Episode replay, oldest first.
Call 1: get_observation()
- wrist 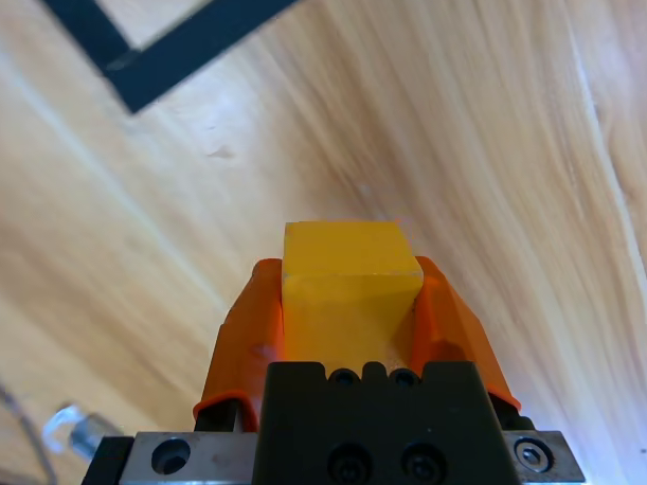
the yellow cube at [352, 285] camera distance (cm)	12.1
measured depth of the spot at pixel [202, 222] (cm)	21.2
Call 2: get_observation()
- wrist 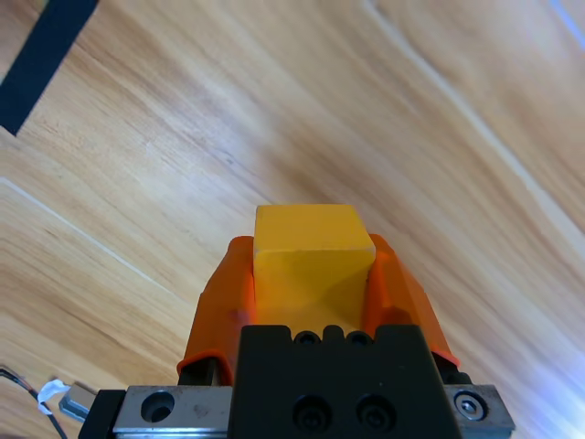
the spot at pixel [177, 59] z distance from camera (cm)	20.0
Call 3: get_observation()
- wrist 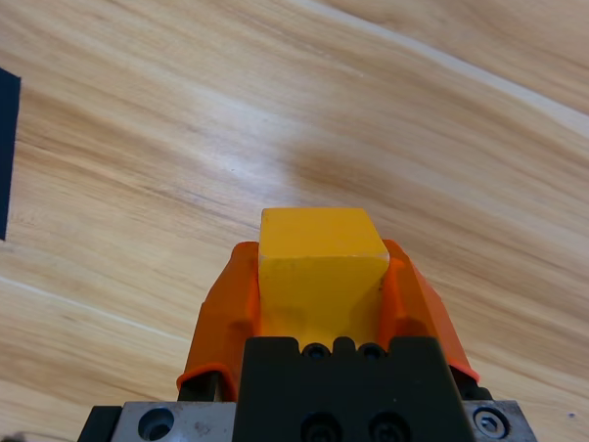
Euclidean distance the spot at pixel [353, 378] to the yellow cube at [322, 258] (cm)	5.0
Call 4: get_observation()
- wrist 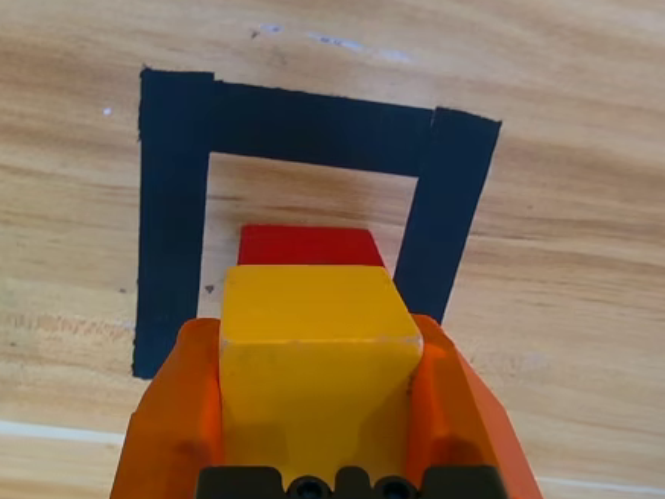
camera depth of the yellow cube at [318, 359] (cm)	11.8
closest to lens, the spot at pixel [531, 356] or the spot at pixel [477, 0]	spot at pixel [477, 0]
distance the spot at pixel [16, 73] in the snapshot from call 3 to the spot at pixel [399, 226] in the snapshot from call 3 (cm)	22.5
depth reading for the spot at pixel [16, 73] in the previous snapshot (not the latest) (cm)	20.6
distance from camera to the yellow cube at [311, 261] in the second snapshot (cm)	12.1
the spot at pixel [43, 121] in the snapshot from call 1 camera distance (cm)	18.6
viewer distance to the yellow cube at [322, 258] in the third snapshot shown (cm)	11.9
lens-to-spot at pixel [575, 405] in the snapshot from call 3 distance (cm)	26.0
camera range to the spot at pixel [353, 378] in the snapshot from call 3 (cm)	7.2
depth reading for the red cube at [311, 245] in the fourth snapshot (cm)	17.2
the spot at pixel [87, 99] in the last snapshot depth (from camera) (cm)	16.7
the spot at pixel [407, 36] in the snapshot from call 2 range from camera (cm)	19.8
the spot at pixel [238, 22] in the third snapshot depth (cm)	19.0
